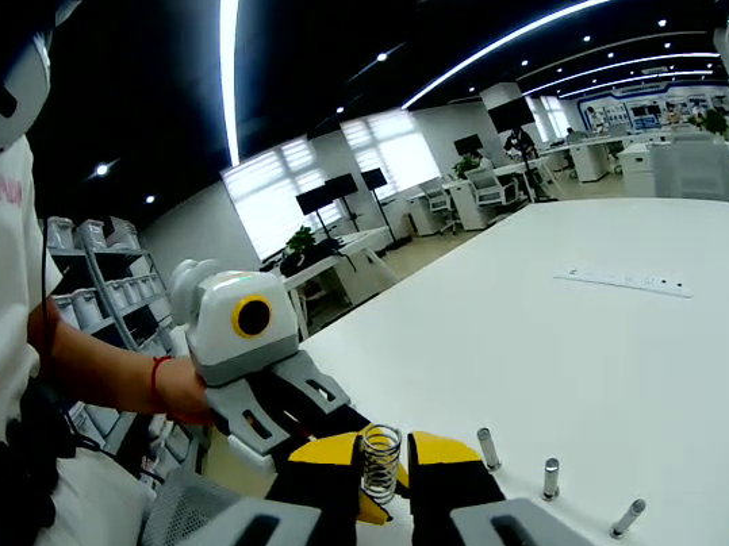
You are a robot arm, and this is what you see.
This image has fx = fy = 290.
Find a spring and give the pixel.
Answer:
(380, 462)
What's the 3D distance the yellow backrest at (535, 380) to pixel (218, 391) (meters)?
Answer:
I can't find the yellow backrest in this picture.
